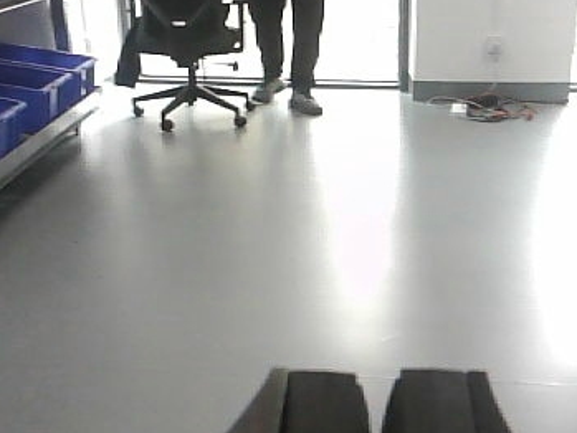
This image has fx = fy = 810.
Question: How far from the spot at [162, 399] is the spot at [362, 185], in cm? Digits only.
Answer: 157

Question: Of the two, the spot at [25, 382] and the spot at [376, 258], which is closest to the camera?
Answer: spot at [25, 382]

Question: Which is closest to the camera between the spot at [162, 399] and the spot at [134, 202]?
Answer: spot at [162, 399]

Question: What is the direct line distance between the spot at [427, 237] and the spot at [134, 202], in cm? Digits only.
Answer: 110

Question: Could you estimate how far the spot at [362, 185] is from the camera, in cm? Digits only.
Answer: 317

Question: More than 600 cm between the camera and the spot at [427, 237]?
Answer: no

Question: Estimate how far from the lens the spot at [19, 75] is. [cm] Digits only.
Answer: 336

